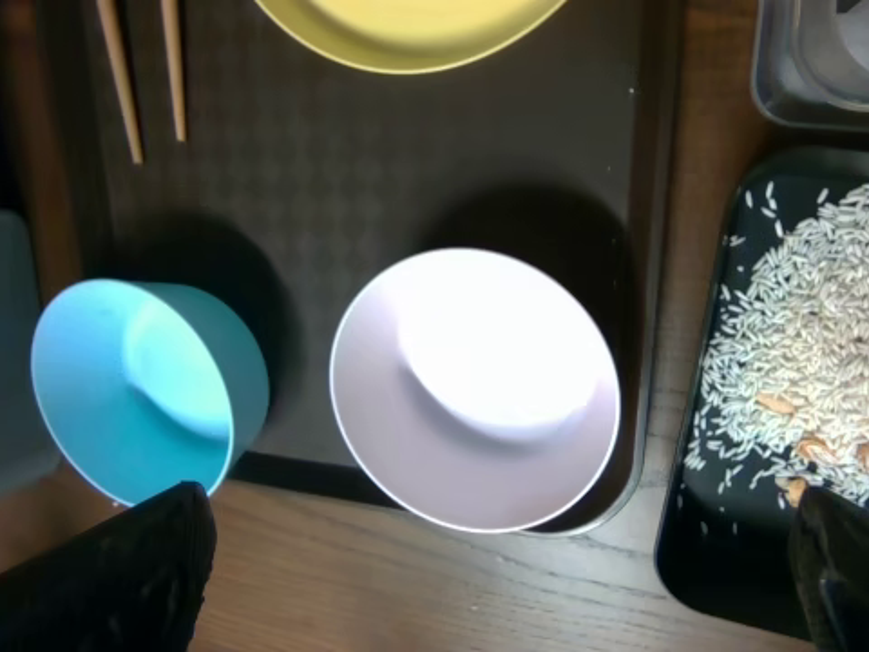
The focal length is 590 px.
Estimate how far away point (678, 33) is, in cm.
22.6
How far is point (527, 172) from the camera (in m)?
0.25
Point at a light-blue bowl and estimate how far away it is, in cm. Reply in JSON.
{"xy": [149, 392], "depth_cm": 33.6}
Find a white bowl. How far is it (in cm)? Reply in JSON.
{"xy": [471, 392], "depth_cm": 27.8}
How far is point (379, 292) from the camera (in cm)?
24.1
